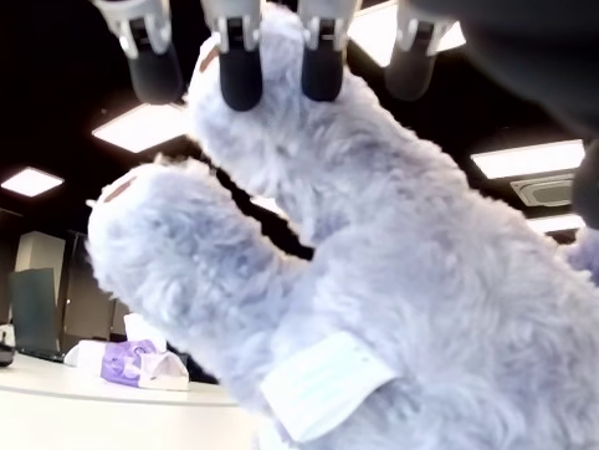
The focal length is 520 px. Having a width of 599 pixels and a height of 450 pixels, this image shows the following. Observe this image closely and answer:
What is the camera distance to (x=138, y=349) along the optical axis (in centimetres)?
66.9

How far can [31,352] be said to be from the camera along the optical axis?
1200 mm

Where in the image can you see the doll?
(409, 351)

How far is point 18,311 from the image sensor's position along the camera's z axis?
1238 mm

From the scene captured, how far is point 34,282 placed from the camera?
1.212m

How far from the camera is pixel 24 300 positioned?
1.227 metres

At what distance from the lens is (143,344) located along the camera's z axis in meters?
0.685
